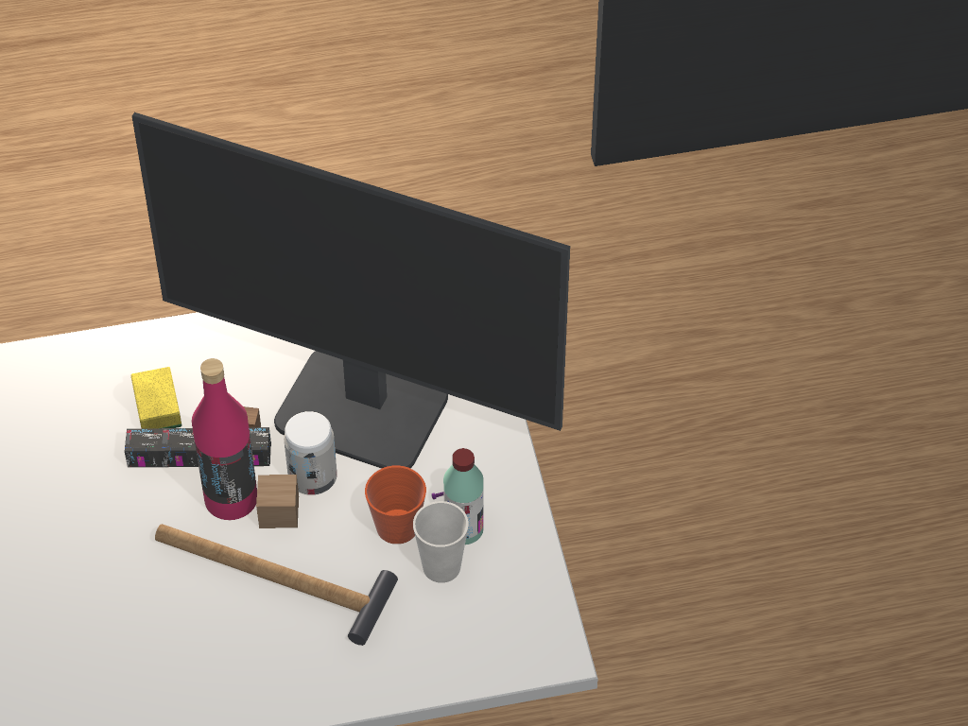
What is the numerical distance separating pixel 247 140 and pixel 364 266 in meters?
1.534

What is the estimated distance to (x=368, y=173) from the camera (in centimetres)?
455.5

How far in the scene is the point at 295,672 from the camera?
10.302 feet

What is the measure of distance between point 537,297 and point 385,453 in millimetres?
433

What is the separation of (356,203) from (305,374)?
1.532 feet

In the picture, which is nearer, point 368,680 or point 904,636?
point 368,680

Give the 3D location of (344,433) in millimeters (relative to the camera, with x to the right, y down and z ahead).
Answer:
(-202, 102, 3376)

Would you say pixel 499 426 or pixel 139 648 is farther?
pixel 499 426

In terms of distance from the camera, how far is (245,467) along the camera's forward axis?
3219 mm

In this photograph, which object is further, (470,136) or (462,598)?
(470,136)

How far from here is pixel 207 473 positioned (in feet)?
10.551

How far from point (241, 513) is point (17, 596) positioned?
32.8 cm

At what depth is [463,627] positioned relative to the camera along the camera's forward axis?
10.448 ft

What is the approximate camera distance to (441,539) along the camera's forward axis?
3.238 metres

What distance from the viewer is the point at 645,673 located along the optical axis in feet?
12.656

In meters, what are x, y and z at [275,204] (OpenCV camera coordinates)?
(-0.278, -0.211, 3.115)

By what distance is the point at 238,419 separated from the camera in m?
3.151
